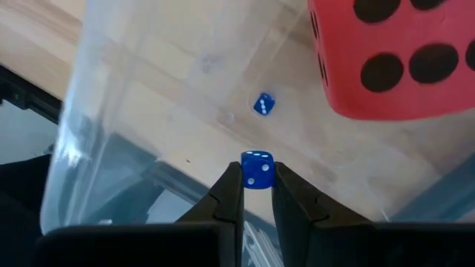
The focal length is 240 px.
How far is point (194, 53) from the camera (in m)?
0.203
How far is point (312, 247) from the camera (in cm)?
6.0
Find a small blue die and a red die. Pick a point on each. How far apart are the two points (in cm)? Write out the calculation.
Small blue die: pixel (257, 159), depth ≈ 9.9 cm
Red die: pixel (393, 55), depth ≈ 10.1 cm
Gap in the image plane ≈ 7.2 cm
Depth gap = 10.1 − 9.9 = 0.2 cm
Distance = √(gap in the image plane² + depth gap²) = √(7.2² + 0.2²) = 7.2 cm
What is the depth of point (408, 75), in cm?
10.2
